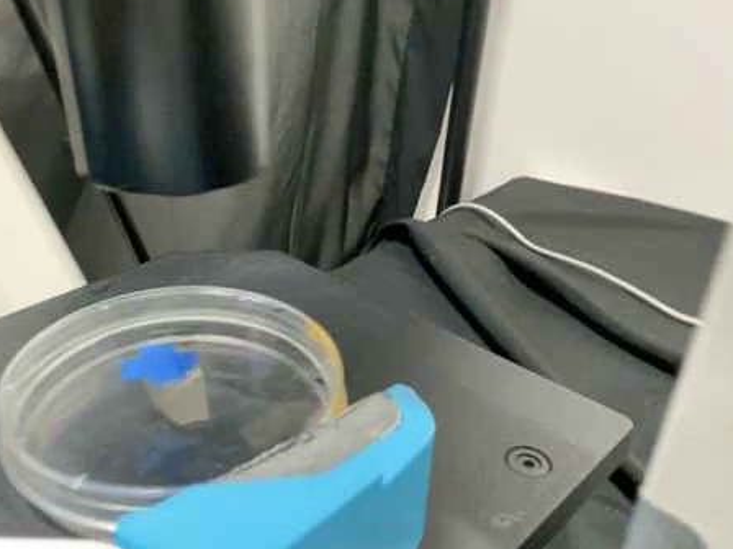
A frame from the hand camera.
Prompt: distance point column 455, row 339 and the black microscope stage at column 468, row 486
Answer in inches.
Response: 2.7 in

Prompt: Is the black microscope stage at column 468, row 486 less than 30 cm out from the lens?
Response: yep

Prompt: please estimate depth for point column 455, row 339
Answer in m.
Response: 0.251 m

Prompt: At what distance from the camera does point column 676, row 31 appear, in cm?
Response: 82.2 cm

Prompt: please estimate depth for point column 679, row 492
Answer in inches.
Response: 3.6 in

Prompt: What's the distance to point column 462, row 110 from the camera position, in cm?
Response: 100.2 cm

